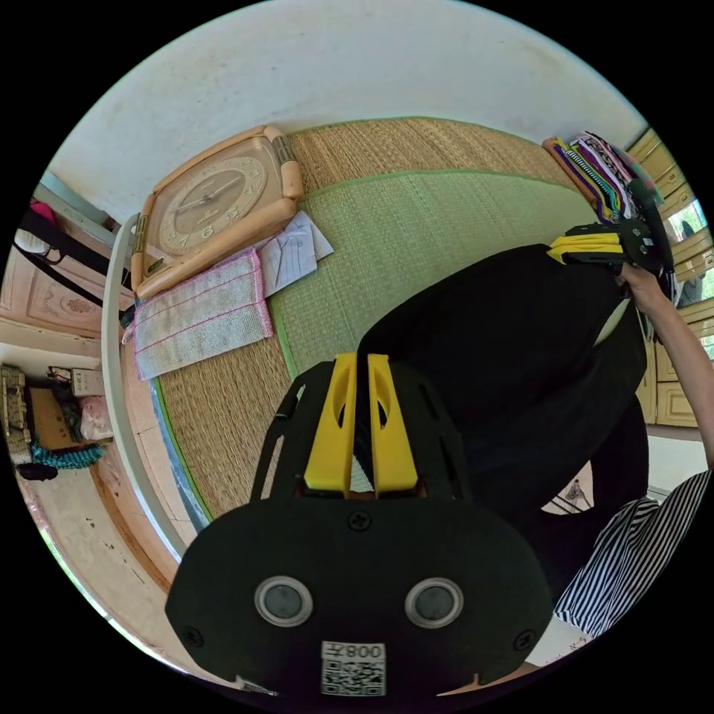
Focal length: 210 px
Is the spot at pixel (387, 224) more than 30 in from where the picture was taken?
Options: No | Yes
No
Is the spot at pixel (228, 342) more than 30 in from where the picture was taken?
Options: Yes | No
No
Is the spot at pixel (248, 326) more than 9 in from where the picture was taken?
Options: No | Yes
Yes
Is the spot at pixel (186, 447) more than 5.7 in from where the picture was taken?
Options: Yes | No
Yes
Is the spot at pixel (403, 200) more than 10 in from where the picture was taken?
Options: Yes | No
Yes
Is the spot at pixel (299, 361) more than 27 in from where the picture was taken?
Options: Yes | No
No
